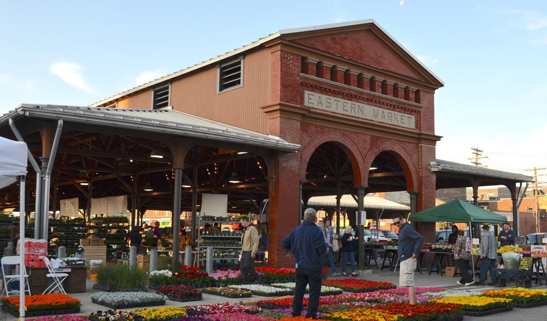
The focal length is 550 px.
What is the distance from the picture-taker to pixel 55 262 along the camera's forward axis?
11.9 metres

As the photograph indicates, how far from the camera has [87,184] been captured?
2897 cm

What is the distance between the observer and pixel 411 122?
23.0 meters

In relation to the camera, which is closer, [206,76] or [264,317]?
[264,317]

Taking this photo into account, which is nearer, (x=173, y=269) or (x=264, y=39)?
(x=173, y=269)

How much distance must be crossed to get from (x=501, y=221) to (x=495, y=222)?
34 cm

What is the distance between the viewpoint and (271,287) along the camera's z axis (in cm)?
1324

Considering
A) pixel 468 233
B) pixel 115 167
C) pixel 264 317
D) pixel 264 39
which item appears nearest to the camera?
pixel 264 317

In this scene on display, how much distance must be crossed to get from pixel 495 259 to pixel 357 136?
6.71 m

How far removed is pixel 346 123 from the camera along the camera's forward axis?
2008cm

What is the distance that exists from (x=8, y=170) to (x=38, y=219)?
5.43m

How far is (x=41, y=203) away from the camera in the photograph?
41.1ft

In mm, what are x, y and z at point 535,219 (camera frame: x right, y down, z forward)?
(32205, 7263, 68000)

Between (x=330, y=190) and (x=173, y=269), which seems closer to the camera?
(x=173, y=269)

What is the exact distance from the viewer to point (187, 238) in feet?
72.7

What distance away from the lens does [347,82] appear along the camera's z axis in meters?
20.6

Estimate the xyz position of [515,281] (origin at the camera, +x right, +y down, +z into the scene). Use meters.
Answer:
(7.32, 3.64, 16.75)

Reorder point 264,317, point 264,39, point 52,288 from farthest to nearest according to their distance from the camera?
point 264,39 > point 52,288 > point 264,317

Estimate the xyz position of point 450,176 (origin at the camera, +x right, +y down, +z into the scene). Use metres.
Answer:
(7.85, 0.72, 24.58)

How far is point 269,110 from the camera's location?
18.4m

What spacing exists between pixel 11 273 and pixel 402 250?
328 inches

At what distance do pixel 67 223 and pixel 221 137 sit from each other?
8179 mm

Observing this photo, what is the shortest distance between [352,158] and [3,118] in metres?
11.9
